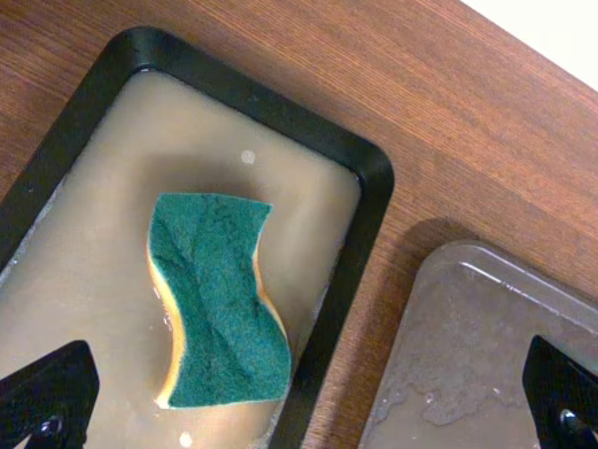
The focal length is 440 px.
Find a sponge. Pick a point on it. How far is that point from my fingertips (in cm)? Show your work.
Where the fingertips would meet: pixel (309, 364), depth ≈ 9.5 cm
Sponge: pixel (229, 362), depth ≈ 23.4 cm
Ahead = object depth − fingertip depth = 23.4 − 9.5 = 13.9 cm
Right of the fingertips ≈ -4.4 cm
Down from the fingertips ≈ 4.9 cm
Distance = √(ahead² + right² + down²) = √(13.9² + (-4.4)² + 4.9²) = 15.4 cm
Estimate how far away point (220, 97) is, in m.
0.293
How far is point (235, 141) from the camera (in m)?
0.293
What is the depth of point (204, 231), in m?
0.244
